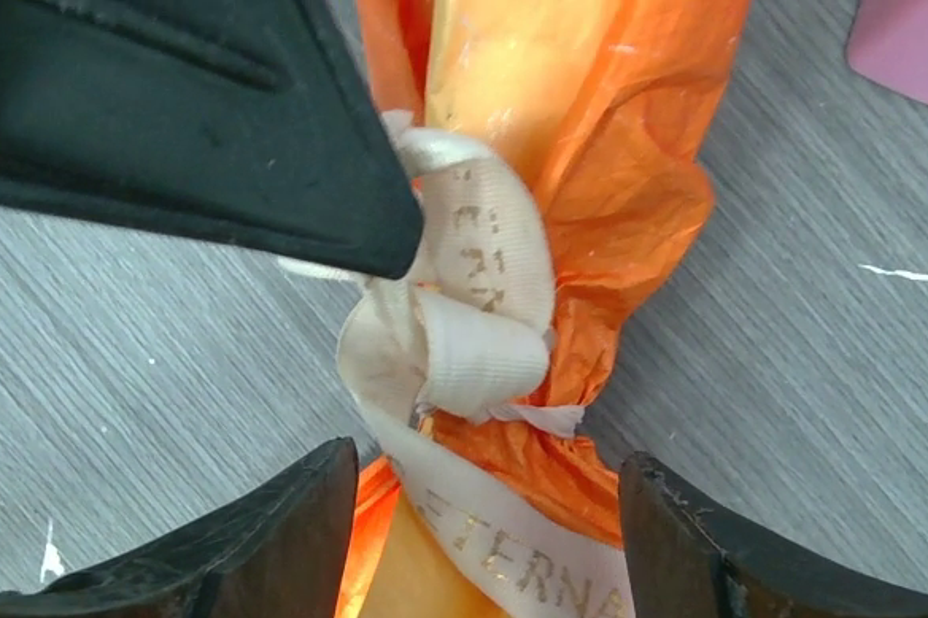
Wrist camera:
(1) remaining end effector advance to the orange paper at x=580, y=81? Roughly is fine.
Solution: 0.05 m
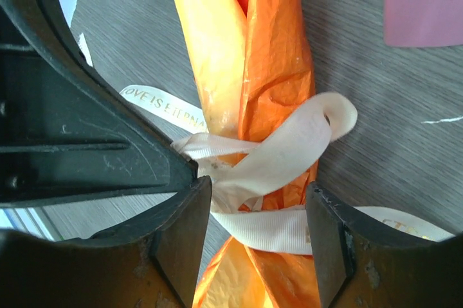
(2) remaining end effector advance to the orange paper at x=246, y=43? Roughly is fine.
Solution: 0.06 m
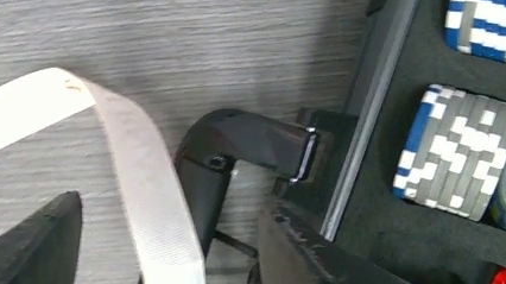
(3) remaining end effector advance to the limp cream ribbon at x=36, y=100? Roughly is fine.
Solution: 0.09 m
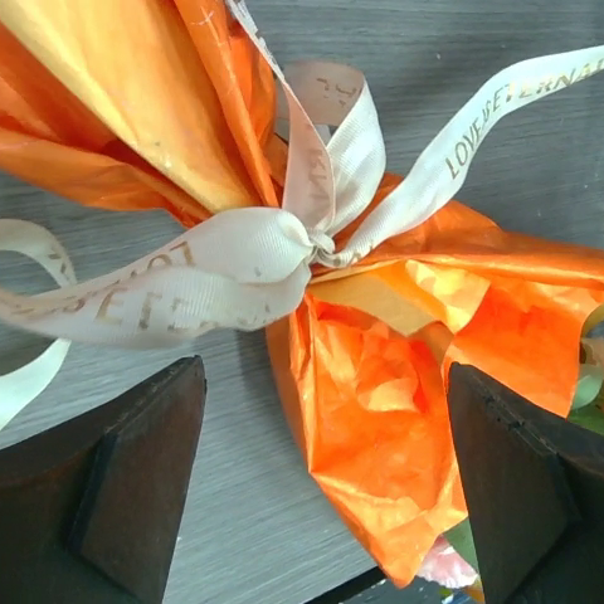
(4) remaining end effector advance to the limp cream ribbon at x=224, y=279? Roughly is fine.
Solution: 0.03 m
